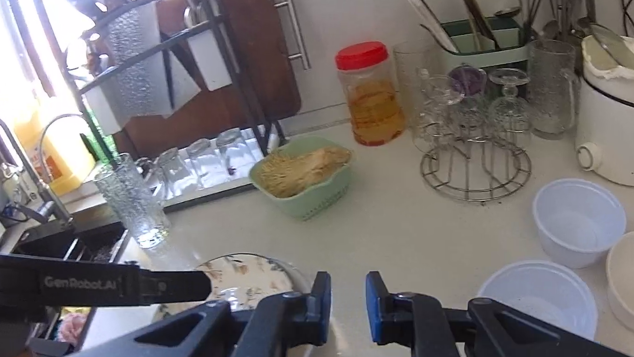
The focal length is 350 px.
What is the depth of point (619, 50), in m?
0.31
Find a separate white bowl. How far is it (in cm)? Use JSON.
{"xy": [579, 218], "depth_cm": 36.6}
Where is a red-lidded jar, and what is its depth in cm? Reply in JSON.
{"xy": [364, 69], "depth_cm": 53.5}
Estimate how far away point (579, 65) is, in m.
0.41
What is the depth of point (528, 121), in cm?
44.1
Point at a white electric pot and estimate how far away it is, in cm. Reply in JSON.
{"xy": [628, 120], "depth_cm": 32.0}
